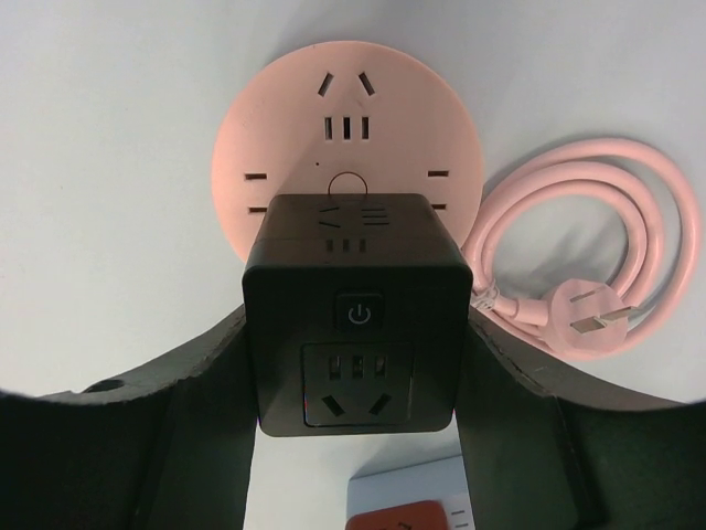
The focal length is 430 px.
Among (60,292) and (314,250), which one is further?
(60,292)

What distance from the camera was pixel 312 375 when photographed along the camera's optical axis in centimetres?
11.5

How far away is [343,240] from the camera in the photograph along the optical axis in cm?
12.1

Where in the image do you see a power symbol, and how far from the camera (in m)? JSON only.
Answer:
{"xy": [359, 315], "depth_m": 0.108}

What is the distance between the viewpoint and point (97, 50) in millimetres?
164

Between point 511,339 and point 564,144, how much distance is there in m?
0.117

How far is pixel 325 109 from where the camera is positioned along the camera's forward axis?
151 millimetres

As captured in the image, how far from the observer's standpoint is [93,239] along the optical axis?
19.6cm

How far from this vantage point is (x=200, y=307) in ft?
0.696

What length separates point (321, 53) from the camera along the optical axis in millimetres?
144

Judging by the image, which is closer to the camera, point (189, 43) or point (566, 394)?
point (566, 394)

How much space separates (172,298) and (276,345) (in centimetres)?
12.0

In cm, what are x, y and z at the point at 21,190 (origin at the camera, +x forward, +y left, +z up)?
(18.6, 14.7, 3.4)

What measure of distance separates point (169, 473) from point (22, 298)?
0.195 metres

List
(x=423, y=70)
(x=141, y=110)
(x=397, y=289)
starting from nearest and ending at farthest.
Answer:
(x=397, y=289) < (x=423, y=70) < (x=141, y=110)

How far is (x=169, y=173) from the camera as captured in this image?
0.605ft

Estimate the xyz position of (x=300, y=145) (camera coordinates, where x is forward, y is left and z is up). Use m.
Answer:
(0.156, 0.021, 0.044)

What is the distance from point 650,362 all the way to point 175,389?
25.1 cm
